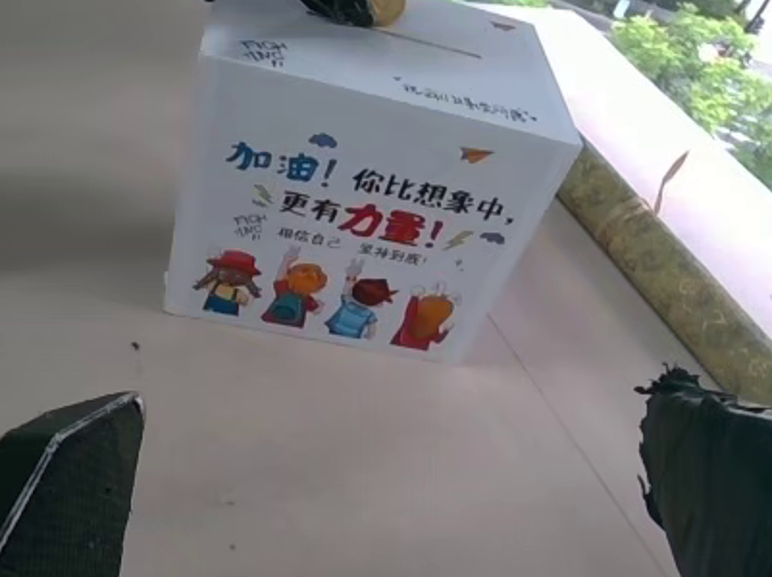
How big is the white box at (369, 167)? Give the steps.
True size: about 16.8 cm
Edge pixels: (194, 135), (548, 200)
Apparent size = sqrt((548 - 194)^2 + (200 - 135)^2) = 360 px
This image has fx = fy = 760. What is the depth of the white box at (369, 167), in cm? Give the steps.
Distance = focal length * true size / apparent size = 760 * 16.8 / 360 = 35.5 cm
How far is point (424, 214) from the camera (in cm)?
36.8
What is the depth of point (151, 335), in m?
0.38
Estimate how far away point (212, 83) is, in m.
0.33
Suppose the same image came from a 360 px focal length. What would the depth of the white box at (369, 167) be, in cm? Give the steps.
Distance = focal length * true size / apparent size = 360 * 16.8 / 360 = 16.8 cm
